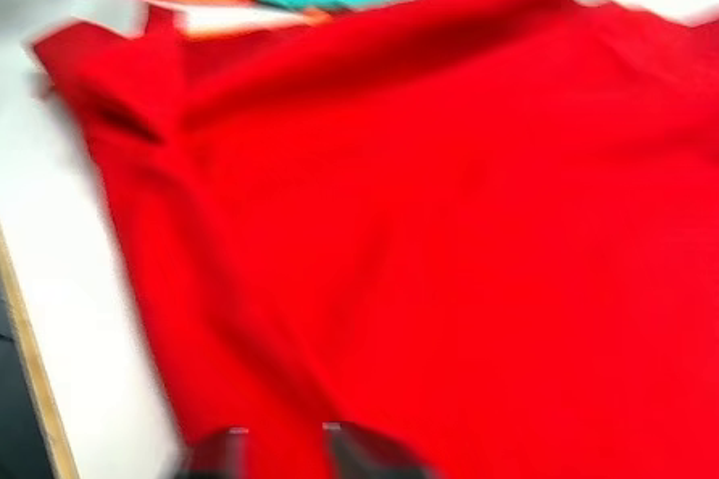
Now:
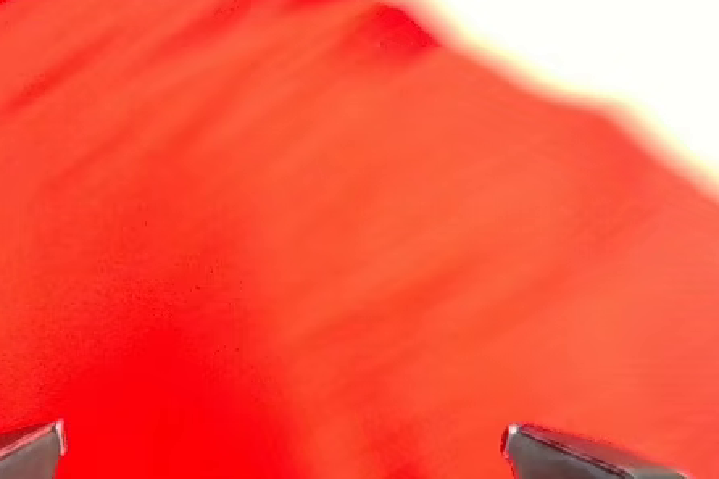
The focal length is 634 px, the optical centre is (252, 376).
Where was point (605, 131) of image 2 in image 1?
out of view
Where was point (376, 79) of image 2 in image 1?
out of view
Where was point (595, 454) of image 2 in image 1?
on the gripper
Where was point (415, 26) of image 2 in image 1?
out of view
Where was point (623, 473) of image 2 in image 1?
on the gripper
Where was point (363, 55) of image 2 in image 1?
out of view
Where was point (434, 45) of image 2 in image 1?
out of view
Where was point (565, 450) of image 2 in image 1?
on the gripper
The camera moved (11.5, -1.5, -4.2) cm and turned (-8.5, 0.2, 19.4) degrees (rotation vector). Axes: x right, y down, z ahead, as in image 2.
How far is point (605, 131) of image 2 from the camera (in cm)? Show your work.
In image 1: out of view, so can't triangulate
Depth ~ 19.3 cm
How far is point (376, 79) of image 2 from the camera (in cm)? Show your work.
In image 1: out of view, so can't triangulate
Depth ~ 22.8 cm
